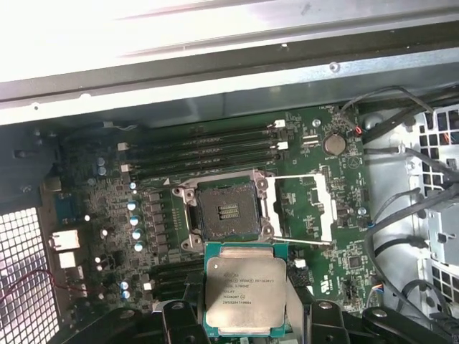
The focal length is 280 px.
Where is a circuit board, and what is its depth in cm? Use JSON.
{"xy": [123, 178], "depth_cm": 26.7}
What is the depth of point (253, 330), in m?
0.149
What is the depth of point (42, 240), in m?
0.247
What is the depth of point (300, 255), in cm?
27.3
